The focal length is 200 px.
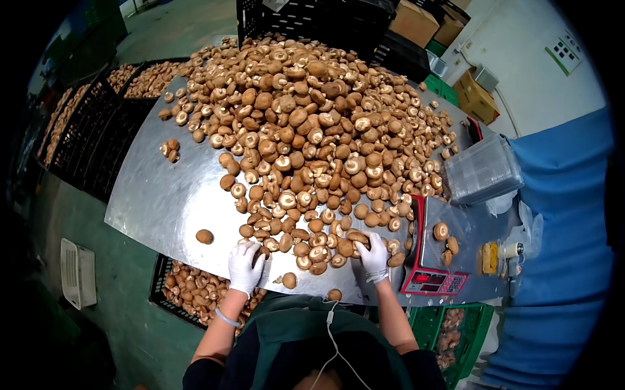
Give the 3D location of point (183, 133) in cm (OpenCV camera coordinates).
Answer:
(-48.6, -24.8, 60.9)

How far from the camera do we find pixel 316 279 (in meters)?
0.535

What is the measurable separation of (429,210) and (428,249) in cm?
12.0

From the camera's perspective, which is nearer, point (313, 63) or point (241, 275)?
point (241, 275)

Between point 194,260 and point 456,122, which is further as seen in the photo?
point 456,122

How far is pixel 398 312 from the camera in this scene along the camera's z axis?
0.394 meters

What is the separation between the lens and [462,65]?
136.0 centimetres

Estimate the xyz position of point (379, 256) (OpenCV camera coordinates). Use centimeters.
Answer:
(16.5, 14.1, 46.5)

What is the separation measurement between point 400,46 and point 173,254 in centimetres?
155.8

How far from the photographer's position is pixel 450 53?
1.485 metres

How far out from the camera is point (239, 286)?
1.345ft

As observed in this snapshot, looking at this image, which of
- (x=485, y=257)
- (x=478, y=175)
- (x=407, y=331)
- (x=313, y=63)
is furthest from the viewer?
(x=485, y=257)

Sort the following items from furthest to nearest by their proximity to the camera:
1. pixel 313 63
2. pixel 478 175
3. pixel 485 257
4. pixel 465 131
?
1. pixel 465 131
2. pixel 485 257
3. pixel 478 175
4. pixel 313 63

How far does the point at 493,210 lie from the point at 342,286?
0.943m

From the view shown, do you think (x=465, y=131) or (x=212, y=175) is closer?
(x=212, y=175)

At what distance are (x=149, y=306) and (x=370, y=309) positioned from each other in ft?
5.258

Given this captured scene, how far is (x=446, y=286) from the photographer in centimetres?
54.4

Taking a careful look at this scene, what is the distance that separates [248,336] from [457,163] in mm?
820

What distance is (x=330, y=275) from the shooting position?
1.795ft

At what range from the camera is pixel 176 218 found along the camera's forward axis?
1.673 ft

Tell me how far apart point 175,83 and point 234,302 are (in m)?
0.886

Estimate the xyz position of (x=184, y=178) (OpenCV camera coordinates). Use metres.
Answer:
(-0.417, -0.071, 0.549)

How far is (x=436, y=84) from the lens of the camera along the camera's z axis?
136.0cm
